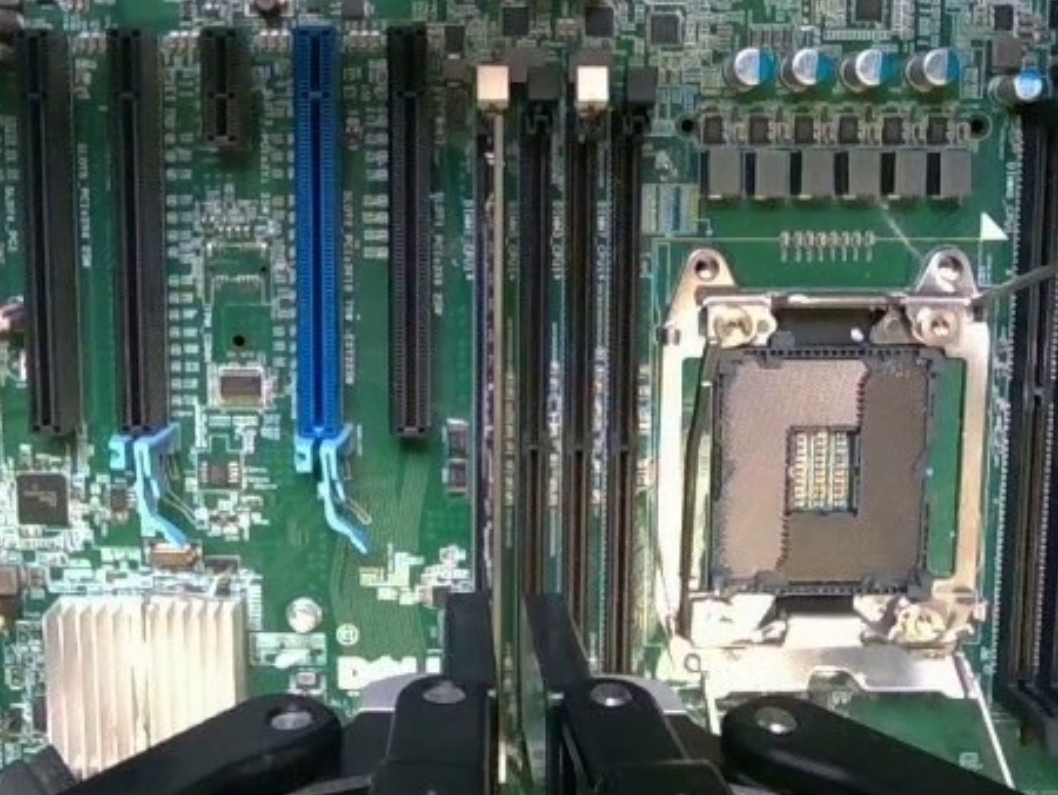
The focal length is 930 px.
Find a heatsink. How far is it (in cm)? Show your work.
Position in the image: (142, 666)
Opposite edges: (48, 687), (245, 677)
Span in the image = √((245 - 48)² + (687 - 677)²) = 197 px
Physical span ≈ 4.5 cm
Depth = focal length × physical span / span in the image = 930 × 4.5 / 197 = 21.2 cm
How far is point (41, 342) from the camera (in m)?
0.209
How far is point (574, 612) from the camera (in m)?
0.217
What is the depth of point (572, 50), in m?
0.210
